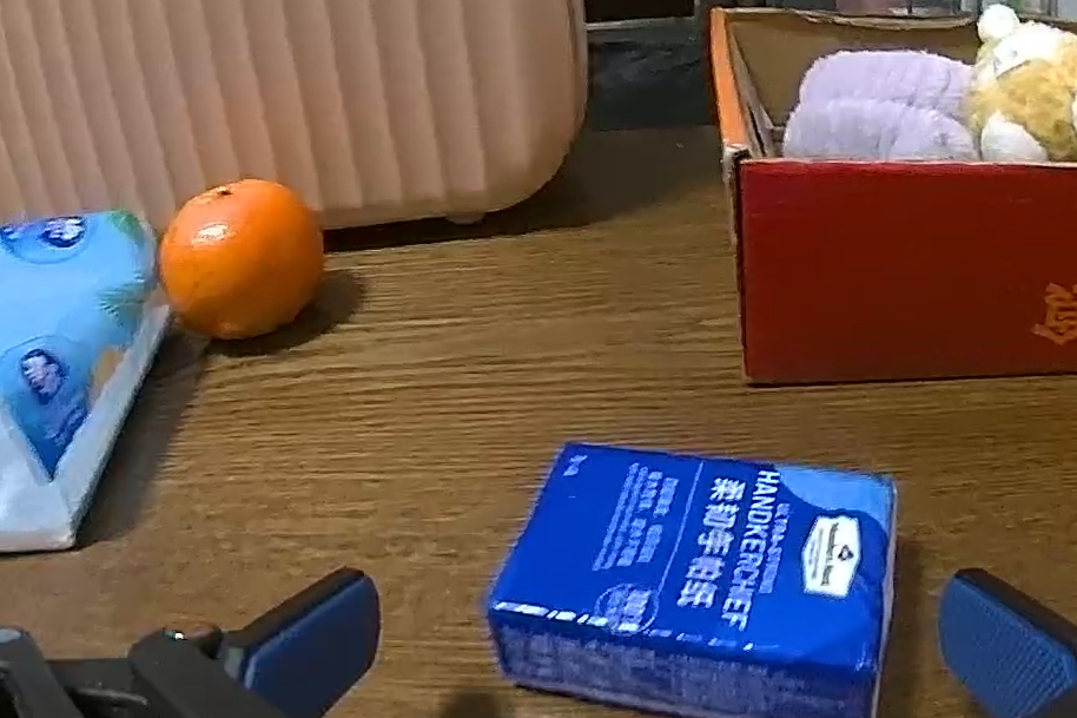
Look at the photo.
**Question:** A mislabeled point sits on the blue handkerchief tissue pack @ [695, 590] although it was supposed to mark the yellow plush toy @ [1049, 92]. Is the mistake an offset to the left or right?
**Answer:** left

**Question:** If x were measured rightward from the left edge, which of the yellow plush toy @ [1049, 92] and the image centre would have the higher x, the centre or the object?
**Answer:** the object

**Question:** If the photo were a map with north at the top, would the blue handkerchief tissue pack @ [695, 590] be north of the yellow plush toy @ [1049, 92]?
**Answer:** no

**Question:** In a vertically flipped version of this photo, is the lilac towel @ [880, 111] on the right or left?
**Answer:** right

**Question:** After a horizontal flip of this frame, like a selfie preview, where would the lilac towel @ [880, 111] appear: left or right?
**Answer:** left

